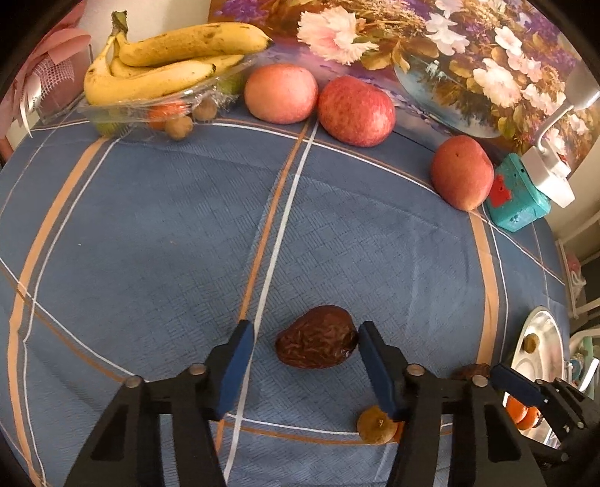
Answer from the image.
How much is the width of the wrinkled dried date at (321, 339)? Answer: approx. 1.7 inches
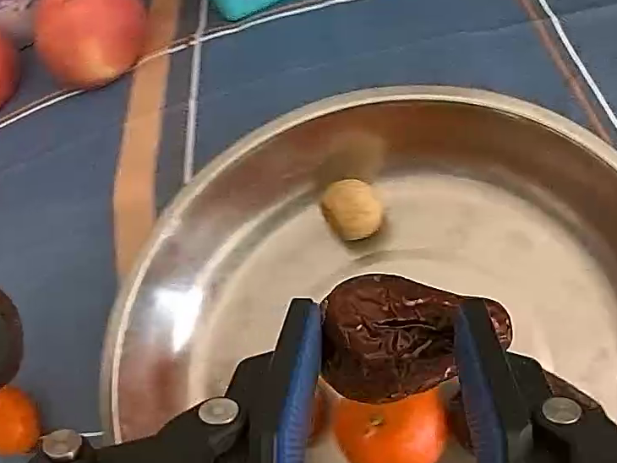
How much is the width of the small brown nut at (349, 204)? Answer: approx. 0.9 inches
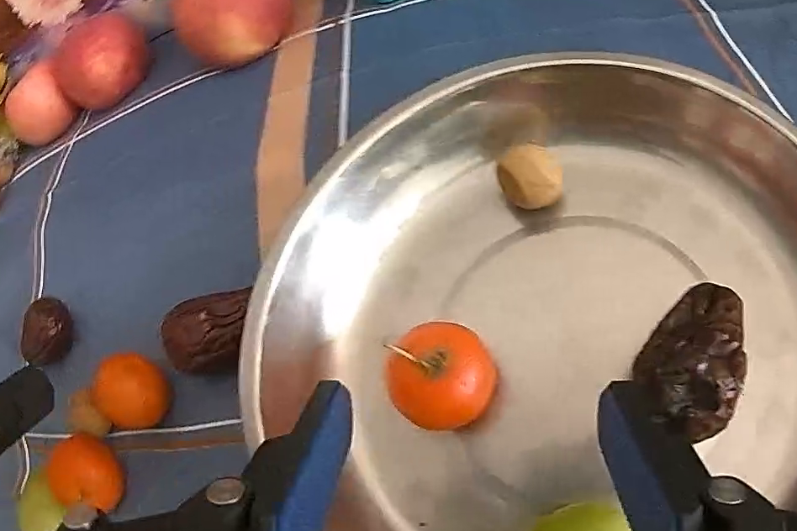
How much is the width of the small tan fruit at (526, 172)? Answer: approx. 1.0 inches
